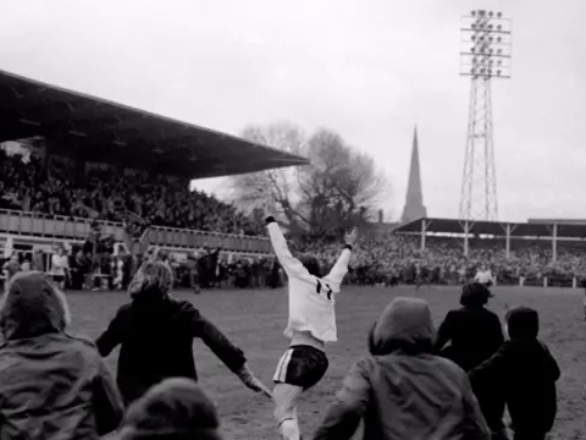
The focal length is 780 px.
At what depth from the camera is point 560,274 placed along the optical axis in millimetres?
58627

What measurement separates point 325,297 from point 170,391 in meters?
4.45

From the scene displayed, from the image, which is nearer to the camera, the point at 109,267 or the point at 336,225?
the point at 109,267

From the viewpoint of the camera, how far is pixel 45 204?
33.4 meters

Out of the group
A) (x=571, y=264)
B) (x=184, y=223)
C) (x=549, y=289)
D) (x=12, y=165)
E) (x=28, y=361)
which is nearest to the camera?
(x=28, y=361)

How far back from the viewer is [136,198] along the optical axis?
39.9 metres

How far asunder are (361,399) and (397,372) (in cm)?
19

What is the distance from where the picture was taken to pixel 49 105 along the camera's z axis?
34.9 m

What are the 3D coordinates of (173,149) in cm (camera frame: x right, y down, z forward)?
(-680, -401, 4464)

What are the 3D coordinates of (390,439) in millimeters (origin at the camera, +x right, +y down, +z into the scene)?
(393, 888, 3177)

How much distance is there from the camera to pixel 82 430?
314cm

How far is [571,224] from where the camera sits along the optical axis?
70.4m

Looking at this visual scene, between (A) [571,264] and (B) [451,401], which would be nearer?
(B) [451,401]

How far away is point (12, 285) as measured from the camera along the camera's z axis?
10.8 feet

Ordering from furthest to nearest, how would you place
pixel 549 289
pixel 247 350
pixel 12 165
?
pixel 549 289 > pixel 12 165 > pixel 247 350

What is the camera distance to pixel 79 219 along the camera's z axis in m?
34.0

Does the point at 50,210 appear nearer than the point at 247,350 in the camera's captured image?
No

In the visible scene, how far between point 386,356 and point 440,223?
221ft

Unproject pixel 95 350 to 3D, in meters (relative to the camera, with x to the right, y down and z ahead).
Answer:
(-0.84, 0.55, 3.32)

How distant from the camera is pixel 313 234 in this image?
6205cm

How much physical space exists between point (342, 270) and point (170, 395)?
196 inches

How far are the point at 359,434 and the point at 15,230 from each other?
25804mm

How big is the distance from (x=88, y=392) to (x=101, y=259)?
26.5m
